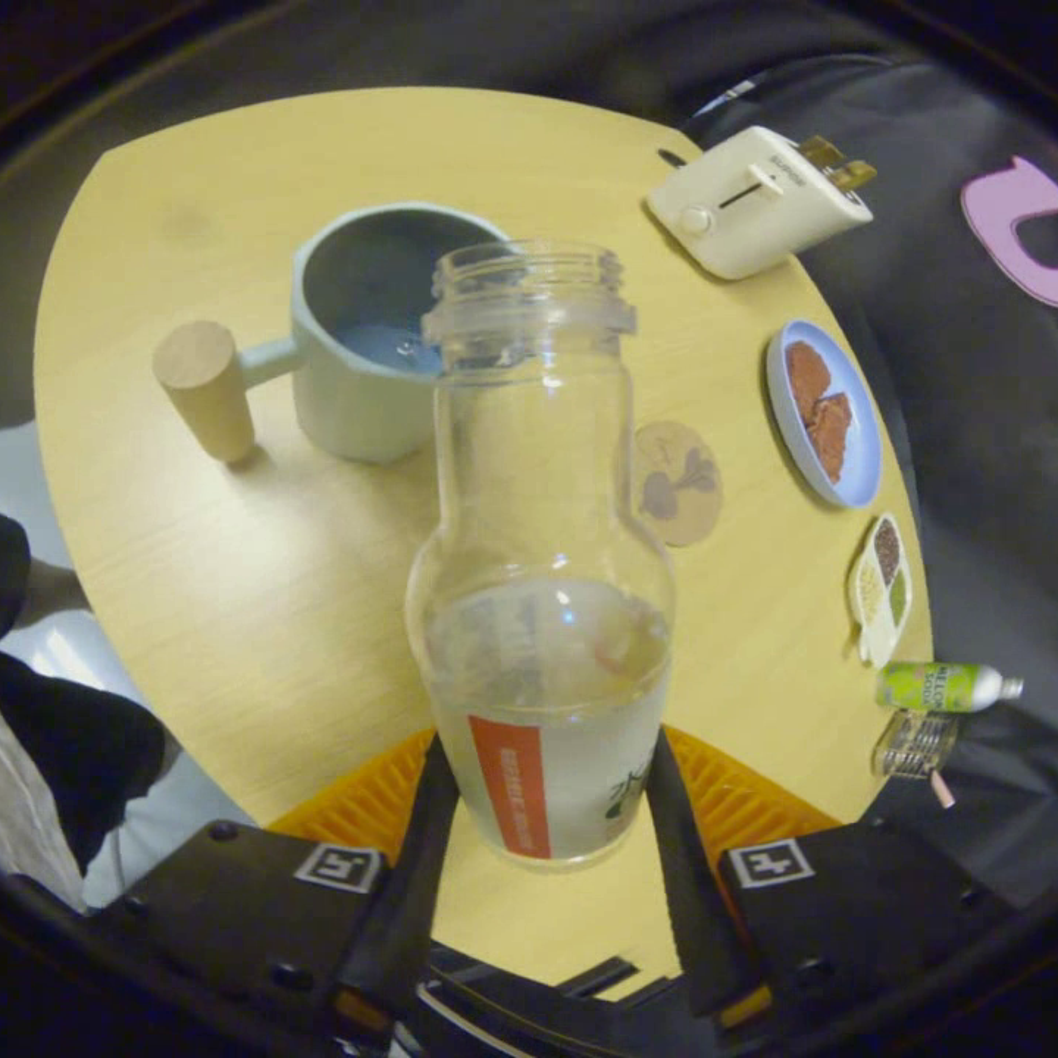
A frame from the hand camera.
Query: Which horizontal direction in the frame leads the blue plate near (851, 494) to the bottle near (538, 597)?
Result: left
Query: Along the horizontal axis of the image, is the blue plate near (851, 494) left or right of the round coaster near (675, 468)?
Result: right
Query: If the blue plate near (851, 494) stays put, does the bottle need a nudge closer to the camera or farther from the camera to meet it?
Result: farther
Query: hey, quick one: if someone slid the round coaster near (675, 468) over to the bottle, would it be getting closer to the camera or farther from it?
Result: closer
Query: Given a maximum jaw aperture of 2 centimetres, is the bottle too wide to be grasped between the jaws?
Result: Yes.
